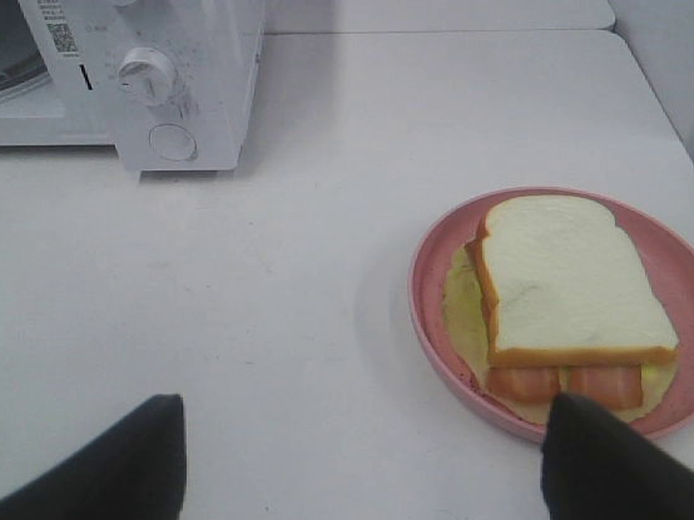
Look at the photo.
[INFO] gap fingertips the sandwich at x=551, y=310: 0.28 m
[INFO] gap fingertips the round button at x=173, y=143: 0.43 m
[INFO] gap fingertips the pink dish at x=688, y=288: 0.38 m
